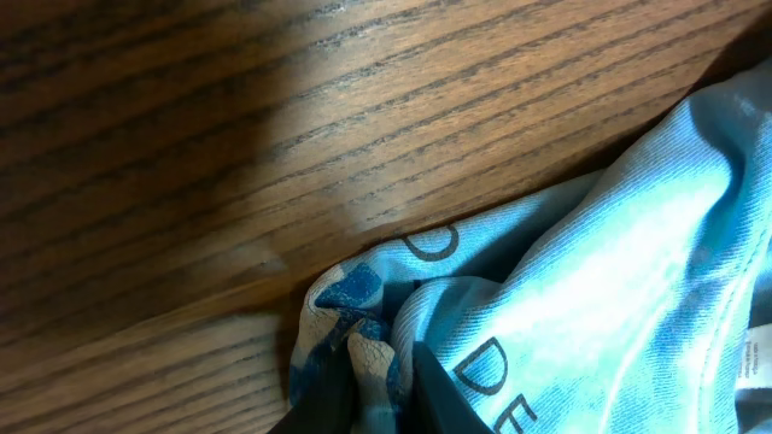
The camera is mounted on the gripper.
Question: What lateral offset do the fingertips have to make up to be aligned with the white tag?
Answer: right: 5.0 inches

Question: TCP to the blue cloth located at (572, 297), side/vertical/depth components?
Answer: right: 2.0 inches, up: 0.2 inches, forward: 0.7 inches

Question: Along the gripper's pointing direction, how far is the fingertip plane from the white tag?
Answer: 1.0 inches

